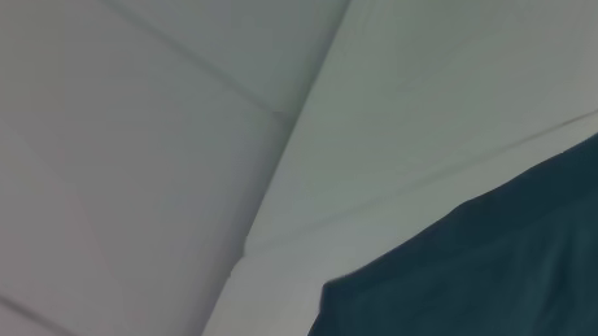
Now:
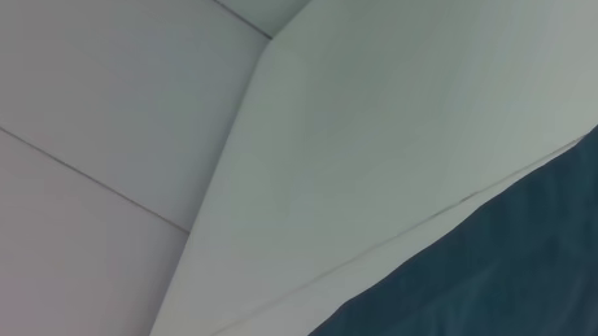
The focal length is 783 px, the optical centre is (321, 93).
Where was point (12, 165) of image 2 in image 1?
[132, 44]
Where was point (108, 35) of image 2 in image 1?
out of view
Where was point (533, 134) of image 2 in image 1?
out of view
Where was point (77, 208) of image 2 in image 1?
[191, 89]
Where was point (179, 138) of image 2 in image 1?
[289, 27]
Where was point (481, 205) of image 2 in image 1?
out of view
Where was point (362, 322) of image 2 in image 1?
[481, 222]
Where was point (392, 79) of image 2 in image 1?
out of view
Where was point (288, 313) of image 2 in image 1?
[401, 206]
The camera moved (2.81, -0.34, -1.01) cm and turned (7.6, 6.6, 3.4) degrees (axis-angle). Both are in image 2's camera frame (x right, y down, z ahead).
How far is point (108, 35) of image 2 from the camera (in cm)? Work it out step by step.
Same point in image 1: out of view, so can't triangulate
Depth by eye ≈ 115.7 cm
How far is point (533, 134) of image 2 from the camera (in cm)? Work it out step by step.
Same point in image 1: out of view, so can't triangulate
Depth by eye ≈ 51.4 cm
